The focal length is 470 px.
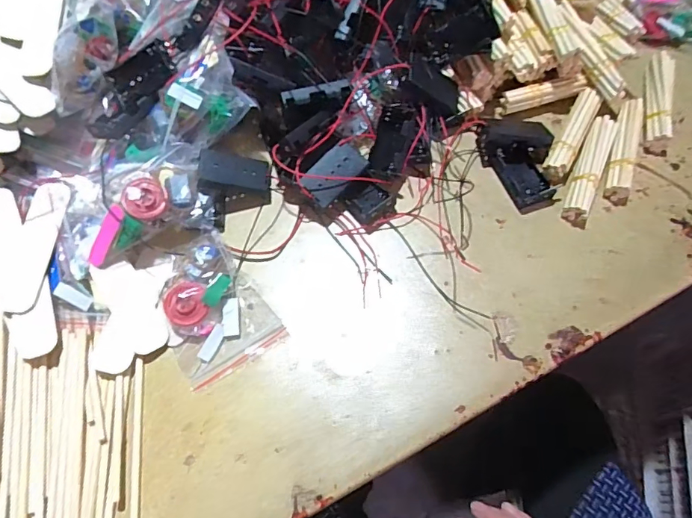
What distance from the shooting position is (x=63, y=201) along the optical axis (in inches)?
14.56

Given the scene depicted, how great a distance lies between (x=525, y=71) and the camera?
41.9 cm

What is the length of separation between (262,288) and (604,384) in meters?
0.70

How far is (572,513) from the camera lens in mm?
463

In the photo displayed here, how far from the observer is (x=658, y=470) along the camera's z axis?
2.136 ft

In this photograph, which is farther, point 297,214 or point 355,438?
point 297,214

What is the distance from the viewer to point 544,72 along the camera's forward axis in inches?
16.92

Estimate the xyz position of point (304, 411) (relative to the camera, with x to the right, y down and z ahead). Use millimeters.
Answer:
(-29, 107, 330)

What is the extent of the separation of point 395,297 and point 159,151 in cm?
22.7

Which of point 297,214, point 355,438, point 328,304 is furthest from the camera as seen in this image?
point 297,214

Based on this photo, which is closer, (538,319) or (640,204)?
(538,319)

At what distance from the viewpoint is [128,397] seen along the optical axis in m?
0.34

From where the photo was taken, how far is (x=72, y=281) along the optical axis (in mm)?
357

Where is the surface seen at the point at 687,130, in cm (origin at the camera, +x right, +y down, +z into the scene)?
(30.5, -11.5, 42.0)

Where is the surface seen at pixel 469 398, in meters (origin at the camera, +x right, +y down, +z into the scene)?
(0.086, 0.097, 0.328)

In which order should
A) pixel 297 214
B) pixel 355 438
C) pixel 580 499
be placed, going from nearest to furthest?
pixel 355 438 < pixel 297 214 < pixel 580 499

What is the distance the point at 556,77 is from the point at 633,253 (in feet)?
0.57

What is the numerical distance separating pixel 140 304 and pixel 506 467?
56.3 cm

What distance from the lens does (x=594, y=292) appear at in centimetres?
36.0

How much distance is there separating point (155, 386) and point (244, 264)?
0.11m

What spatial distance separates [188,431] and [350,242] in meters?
0.18

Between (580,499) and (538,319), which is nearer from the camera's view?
(538,319)

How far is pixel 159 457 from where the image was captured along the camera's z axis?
0.32m
